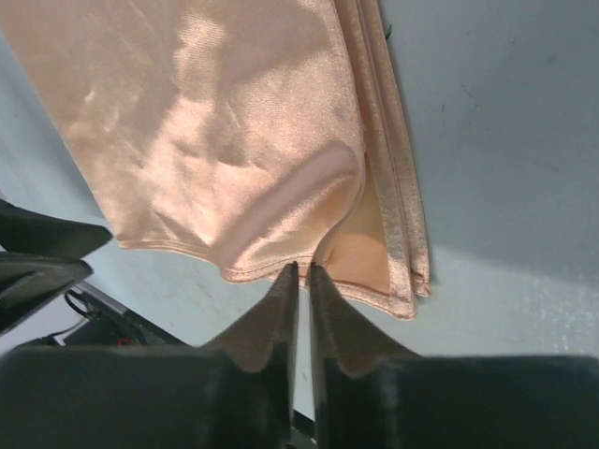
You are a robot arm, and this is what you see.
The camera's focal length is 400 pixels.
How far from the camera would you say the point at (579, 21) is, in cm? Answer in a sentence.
From where the picture was taken, the point at (579, 21) is about 8.1 centimetres away.
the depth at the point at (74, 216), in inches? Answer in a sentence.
Looking through the camera, the point at (74, 216) is about 17.1 inches away.
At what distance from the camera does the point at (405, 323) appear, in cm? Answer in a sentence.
Along the camera's viewing axis, the point at (405, 323) is 17.0 centimetres out.
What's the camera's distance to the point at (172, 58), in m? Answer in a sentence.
The estimated depth of the point at (172, 58) from the camera is 0.170 metres.
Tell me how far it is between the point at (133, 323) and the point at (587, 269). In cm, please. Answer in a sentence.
The real-world distance between the point at (133, 323) and the point at (587, 269) is approximately 51.2 centimetres.
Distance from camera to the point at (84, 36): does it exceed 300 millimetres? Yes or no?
No
